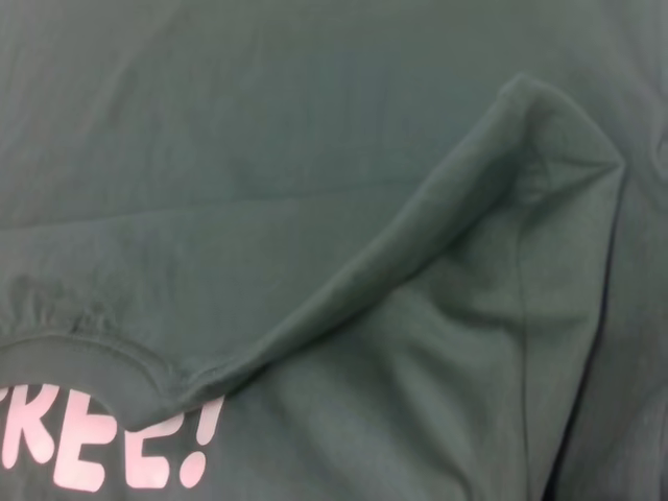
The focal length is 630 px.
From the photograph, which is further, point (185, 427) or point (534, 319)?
point (185, 427)

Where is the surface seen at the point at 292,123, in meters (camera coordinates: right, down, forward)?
(-0.022, -0.061, 0.298)

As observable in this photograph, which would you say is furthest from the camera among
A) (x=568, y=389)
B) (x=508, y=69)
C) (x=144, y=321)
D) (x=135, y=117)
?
(x=135, y=117)

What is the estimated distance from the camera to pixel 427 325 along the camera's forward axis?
0.766 ft

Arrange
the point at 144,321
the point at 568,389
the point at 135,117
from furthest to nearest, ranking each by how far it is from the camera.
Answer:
the point at 135,117
the point at 144,321
the point at 568,389

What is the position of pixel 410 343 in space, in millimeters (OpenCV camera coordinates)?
(26, 34, 233)

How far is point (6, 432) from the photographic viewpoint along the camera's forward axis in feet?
1.031

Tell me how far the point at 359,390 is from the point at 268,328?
0.170 feet

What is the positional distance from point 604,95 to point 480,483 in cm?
14.5

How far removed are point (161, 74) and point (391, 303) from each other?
0.658ft

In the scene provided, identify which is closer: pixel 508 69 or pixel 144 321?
pixel 508 69

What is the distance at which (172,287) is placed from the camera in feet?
0.977

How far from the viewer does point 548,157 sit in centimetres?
23.1

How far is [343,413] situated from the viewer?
235 millimetres

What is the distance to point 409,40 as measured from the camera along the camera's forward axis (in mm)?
283

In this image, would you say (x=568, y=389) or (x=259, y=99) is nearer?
(x=568, y=389)

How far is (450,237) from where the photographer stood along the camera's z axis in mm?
237

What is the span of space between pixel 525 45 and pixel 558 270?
0.316ft

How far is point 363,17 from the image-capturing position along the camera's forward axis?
300 mm

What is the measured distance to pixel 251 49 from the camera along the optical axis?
1.072 feet

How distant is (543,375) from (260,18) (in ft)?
0.754

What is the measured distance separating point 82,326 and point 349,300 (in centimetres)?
15.0

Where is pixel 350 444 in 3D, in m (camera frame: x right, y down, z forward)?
(0.004, 0.070, 0.230)
